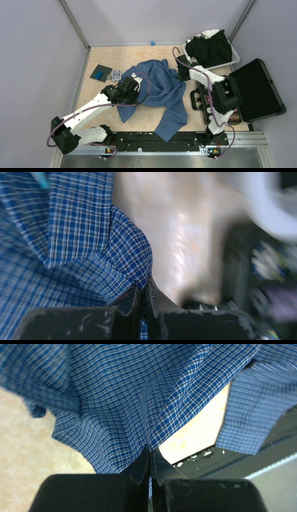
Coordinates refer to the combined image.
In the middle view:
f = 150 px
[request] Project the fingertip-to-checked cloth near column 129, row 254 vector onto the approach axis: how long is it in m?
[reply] About 0.008m
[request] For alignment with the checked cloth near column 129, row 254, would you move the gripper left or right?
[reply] Left
